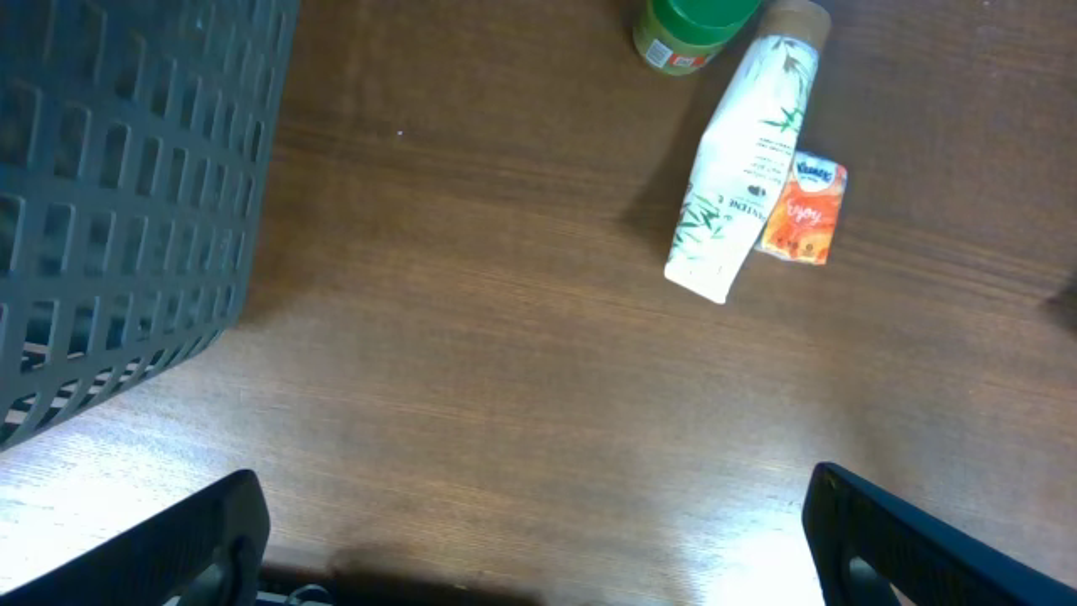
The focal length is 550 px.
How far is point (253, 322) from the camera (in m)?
0.412
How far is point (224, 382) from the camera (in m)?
0.413
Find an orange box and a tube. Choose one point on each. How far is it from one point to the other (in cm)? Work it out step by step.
Orange box: pixel (798, 234), depth: about 40.0 cm
Tube: pixel (753, 128), depth: about 38.5 cm
Offset across the image: about 8.3 cm
Depth offset = 40.0 - 38.5 = 1.5 cm
Distance = sqrt(offset across the image^2 + depth offset^2) = sqrt(8.3^2 + 1.5^2) = 8.4 cm
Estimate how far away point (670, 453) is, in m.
0.430
